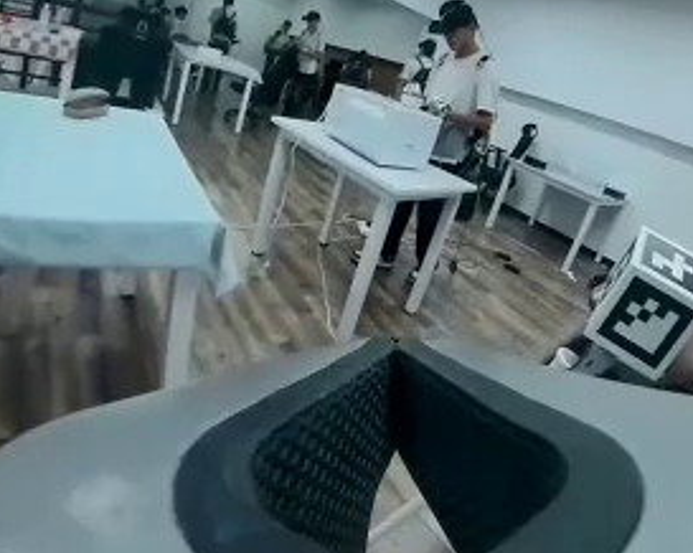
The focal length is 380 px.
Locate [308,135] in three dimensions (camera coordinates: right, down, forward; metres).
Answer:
(-0.181, -0.623, 1.647)

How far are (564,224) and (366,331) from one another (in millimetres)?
3161

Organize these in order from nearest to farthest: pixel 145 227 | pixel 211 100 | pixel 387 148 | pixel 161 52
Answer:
pixel 145 227, pixel 387 148, pixel 161 52, pixel 211 100

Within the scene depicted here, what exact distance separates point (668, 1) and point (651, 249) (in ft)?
14.65

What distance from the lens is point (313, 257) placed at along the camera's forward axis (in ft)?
7.44

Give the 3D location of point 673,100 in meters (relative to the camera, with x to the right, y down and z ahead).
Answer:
(3.189, -1.506, 2.667)

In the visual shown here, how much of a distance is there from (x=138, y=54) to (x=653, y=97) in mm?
4579

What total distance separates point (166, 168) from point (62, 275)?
997 millimetres

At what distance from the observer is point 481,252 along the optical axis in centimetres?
296.9

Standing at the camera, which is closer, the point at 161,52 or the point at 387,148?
the point at 387,148

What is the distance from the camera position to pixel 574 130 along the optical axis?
3546 millimetres

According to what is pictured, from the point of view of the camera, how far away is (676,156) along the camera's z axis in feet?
9.29

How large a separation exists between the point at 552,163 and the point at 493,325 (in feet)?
8.93

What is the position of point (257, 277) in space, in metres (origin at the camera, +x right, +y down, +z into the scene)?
(-0.438, 0.014, 1.942)

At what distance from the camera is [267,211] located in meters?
1.99

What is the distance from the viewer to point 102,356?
1.26 m

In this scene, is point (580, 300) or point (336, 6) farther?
point (336, 6)

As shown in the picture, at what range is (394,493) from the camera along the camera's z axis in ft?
3.88

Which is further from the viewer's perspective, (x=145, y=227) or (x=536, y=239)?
(x=536, y=239)

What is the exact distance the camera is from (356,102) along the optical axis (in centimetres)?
147.9

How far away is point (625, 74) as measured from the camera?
2.94m

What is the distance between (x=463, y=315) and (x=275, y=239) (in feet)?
3.83

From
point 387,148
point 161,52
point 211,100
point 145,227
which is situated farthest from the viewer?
point 211,100
